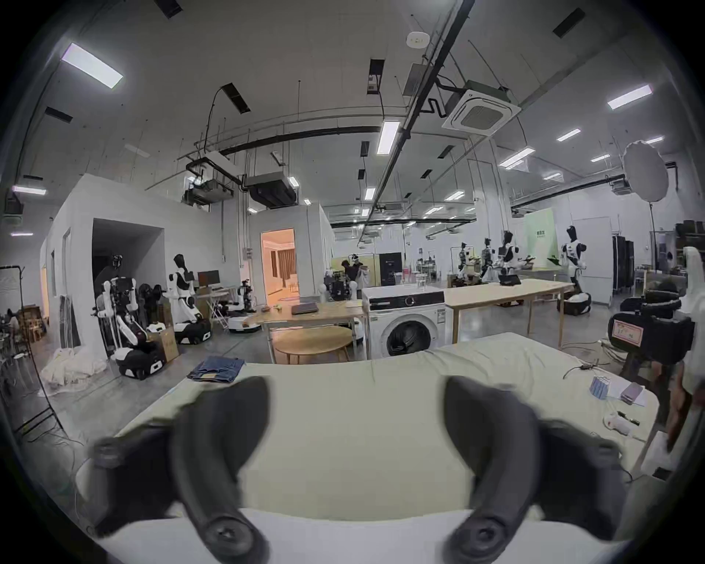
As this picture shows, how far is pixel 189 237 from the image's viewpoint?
4141 mm

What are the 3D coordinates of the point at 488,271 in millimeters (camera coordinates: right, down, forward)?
(3488, -292, 4675)

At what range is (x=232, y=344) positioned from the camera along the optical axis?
9.486 feet

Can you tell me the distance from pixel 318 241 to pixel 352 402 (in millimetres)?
5926

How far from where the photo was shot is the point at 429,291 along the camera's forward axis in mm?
1492

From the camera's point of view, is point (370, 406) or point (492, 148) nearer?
point (370, 406)

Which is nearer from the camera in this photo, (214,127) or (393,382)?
(393,382)

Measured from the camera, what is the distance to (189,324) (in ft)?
9.084

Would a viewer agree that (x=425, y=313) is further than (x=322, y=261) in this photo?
No

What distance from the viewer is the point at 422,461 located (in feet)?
1.293

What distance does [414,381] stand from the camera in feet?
2.651

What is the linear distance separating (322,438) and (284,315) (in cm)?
120.0

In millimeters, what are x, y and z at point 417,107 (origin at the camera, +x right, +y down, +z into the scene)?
(1065, -2901, 2557)

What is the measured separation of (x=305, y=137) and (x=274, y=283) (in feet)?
15.599

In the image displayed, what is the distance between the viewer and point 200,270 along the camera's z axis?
4.500 m

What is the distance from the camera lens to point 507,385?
612mm

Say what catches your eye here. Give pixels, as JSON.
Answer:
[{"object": "cable", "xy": [585, 367]}]

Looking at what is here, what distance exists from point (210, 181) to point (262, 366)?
5.237 metres
